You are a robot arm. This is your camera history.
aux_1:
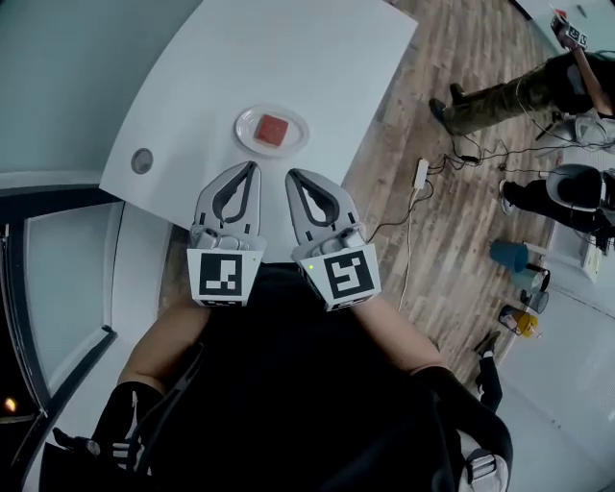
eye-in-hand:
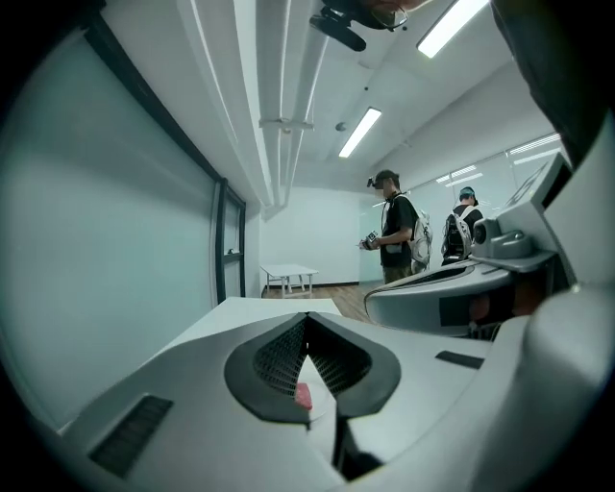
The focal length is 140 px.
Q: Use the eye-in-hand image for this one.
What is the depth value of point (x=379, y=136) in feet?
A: roughly 7.7 feet
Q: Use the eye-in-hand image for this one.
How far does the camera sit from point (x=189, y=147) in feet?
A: roughly 2.3 feet
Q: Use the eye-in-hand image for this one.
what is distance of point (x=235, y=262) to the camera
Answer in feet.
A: roughly 6.5 feet
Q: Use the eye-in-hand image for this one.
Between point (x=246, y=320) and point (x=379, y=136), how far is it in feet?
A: roughly 11.6 feet
